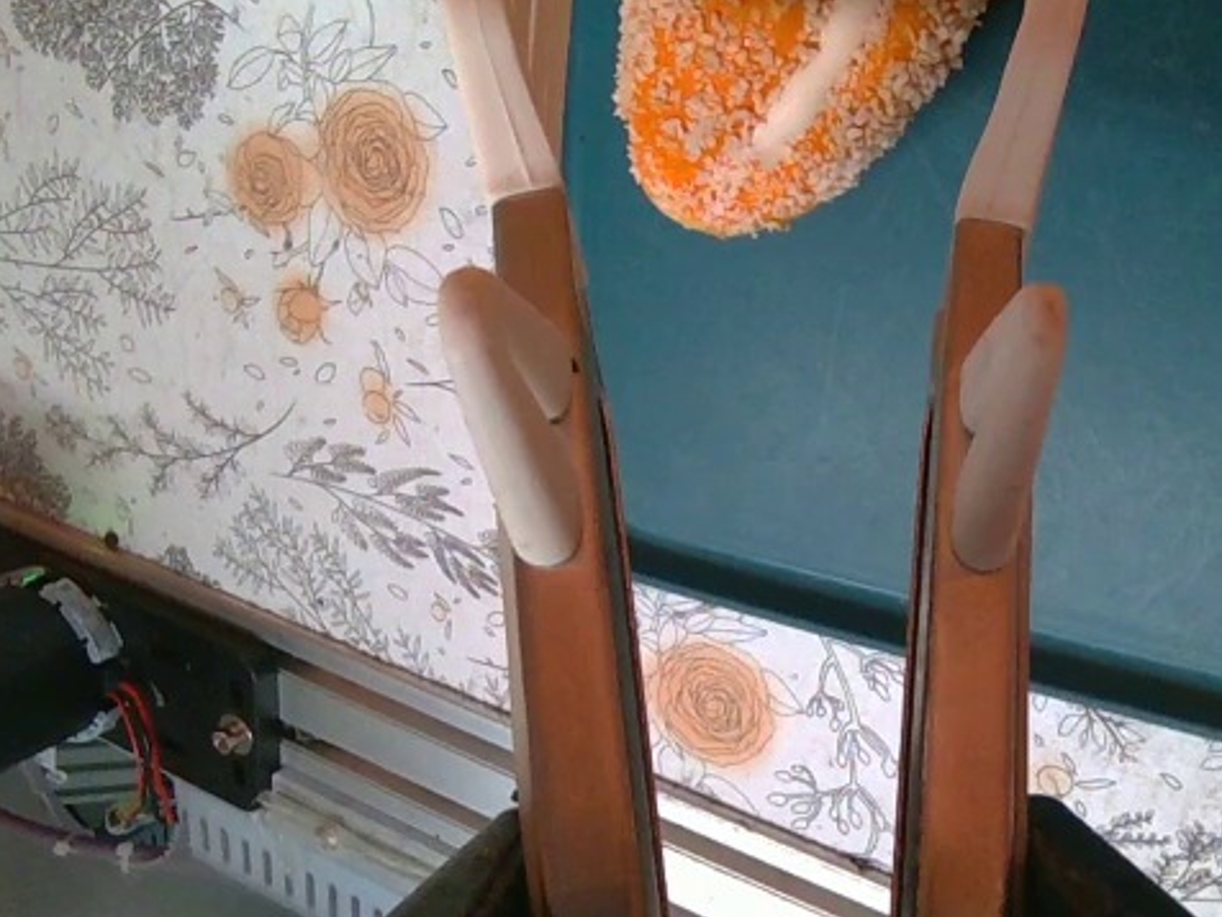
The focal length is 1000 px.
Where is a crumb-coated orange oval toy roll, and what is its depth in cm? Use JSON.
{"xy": [807, 32], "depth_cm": 16.8}
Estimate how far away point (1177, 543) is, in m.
0.219
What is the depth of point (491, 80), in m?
0.087
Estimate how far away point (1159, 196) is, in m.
0.198
